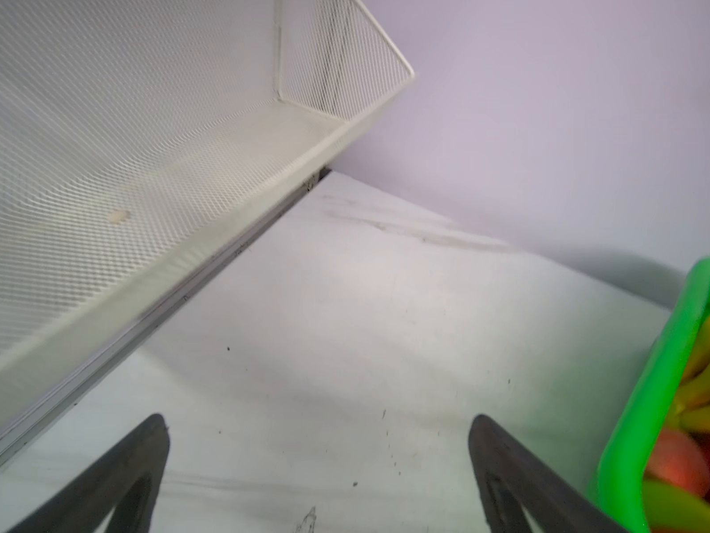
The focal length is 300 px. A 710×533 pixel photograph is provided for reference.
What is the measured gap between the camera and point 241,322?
10.99 inches

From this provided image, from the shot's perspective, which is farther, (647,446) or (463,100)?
(463,100)

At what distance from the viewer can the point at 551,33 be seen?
344 millimetres

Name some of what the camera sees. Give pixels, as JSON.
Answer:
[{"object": "white mesh shelf", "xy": [226, 198]}]

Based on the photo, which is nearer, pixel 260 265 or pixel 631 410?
pixel 631 410

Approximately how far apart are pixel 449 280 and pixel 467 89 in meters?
0.23

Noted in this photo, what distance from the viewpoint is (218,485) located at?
0.19m

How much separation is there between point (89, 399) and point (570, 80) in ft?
1.79

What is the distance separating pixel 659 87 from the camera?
0.34m

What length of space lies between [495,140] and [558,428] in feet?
1.04

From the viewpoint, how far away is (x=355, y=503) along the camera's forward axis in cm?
20.6

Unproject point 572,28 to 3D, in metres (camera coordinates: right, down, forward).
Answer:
(0.224, -0.232, 0.337)

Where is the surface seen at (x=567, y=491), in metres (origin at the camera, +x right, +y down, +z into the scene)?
(0.045, 0.045, 0.071)

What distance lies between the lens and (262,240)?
36.2cm

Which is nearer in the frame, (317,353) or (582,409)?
(317,353)

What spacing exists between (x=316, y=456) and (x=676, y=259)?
481 millimetres

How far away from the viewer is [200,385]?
0.23 m

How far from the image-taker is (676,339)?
228 mm
